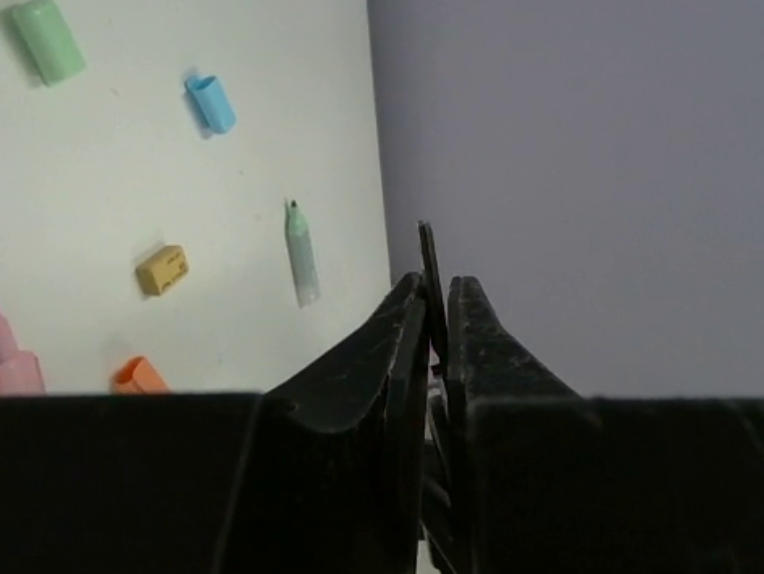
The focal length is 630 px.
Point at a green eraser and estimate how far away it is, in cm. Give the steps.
Location: (37, 20)
Edge pixels: (30, 47), (69, 28)
Apparent size = √((69 - 30)² + (47 - 28)²) = 43 px
Real size ≈ 2.2 cm
Depth = focal length × real size / apparent size = 630 × 2.2 / 43 = 32.2 cm
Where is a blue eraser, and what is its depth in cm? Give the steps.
Location: (207, 92)
Edge pixels: (198, 76), (227, 130)
Apparent size = √((227 - 198)² + (130 - 76)²) = 61 px
Real size ≈ 4.4 cm
Depth = focal length × real size / apparent size = 630 × 4.4 / 61 = 45.4 cm
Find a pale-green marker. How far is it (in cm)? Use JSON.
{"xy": [296, 230], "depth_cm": 59.2}
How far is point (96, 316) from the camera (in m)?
0.38
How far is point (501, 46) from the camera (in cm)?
80.9
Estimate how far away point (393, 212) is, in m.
0.89
